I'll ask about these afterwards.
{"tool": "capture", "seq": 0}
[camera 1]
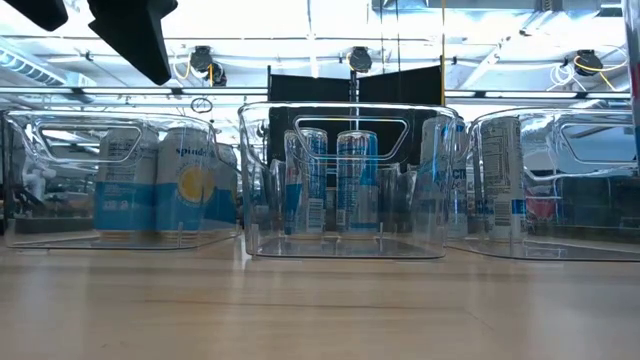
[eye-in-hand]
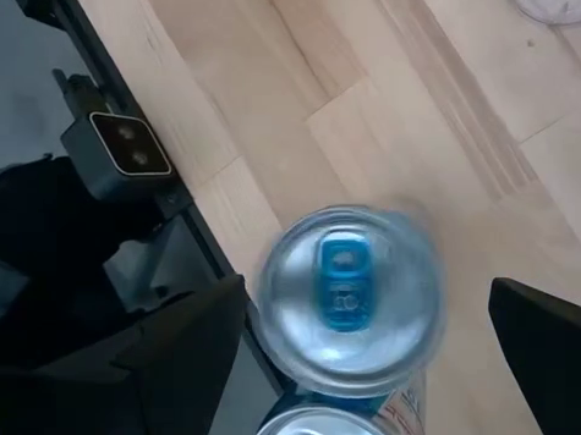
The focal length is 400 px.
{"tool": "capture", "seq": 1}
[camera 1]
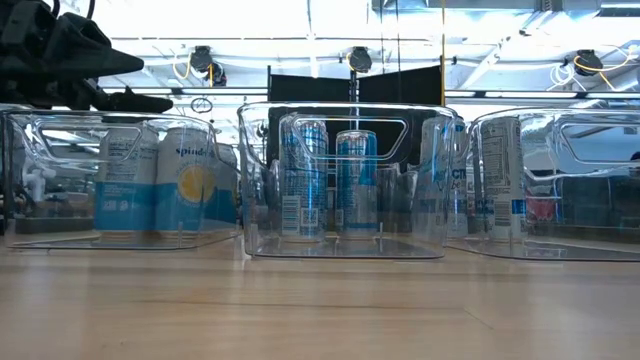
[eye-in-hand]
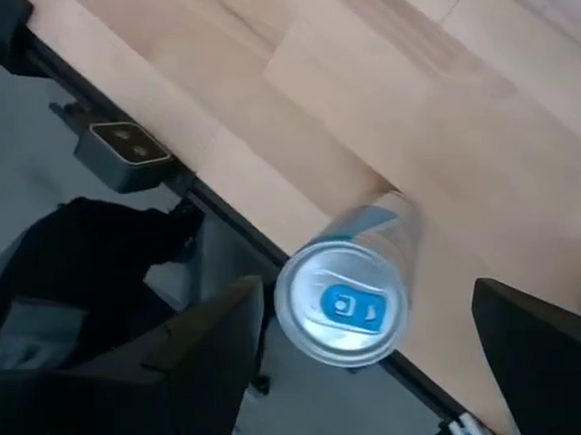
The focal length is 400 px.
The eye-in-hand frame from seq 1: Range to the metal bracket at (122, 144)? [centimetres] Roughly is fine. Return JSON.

{"answer_cm": 28}

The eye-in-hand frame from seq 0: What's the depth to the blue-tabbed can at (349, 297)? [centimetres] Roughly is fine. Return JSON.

{"answer_cm": 12}

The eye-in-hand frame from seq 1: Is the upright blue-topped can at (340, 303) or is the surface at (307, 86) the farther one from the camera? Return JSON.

{"answer": "surface at (307, 86)"}

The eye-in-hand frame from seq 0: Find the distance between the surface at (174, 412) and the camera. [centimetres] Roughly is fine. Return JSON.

{"answer_cm": 7}

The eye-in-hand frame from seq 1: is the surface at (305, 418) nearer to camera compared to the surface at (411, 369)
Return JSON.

{"answer": false}

